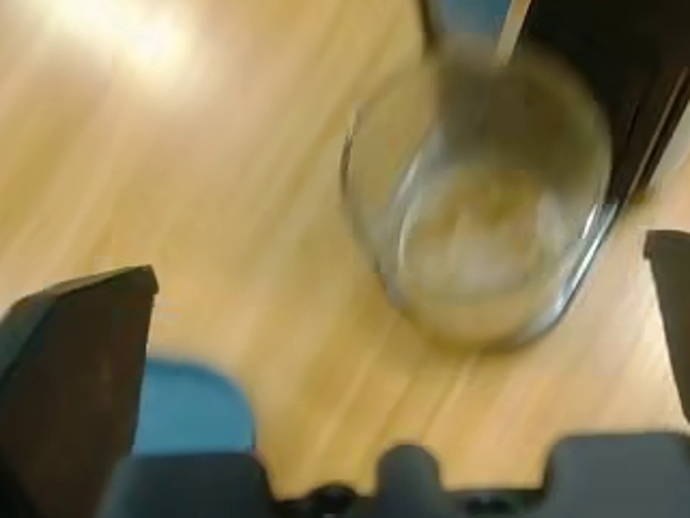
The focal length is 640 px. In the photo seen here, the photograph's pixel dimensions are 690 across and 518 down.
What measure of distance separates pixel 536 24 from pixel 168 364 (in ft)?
0.679

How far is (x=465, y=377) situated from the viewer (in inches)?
10.30

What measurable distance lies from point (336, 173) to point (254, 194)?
40 millimetres

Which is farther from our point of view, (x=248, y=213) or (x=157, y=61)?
(x=157, y=61)

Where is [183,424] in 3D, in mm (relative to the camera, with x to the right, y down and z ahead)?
(-71, 73, 282)

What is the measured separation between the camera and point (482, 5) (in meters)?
0.135

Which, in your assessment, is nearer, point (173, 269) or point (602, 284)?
point (602, 284)

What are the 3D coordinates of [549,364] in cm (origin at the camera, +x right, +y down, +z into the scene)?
(8.4, 4.3, 25.5)

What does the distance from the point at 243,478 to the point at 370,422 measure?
8.49 inches

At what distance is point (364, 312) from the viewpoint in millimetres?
281

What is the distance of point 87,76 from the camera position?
0.354 m

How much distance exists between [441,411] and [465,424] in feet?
0.037

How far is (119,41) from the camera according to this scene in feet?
1.169

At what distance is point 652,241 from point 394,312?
0.564 feet

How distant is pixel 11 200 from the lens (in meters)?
0.341

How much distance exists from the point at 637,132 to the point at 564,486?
6.86 inches

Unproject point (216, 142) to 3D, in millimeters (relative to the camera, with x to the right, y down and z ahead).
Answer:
(-62, -56, 325)

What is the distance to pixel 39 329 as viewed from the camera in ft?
0.291

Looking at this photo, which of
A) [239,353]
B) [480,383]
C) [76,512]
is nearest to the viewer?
[76,512]

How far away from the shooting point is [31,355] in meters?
0.085

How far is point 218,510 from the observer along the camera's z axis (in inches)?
2.10

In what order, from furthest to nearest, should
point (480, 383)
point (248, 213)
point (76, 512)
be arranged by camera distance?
point (248, 213)
point (480, 383)
point (76, 512)

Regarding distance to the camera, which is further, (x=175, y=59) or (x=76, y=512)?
(x=175, y=59)
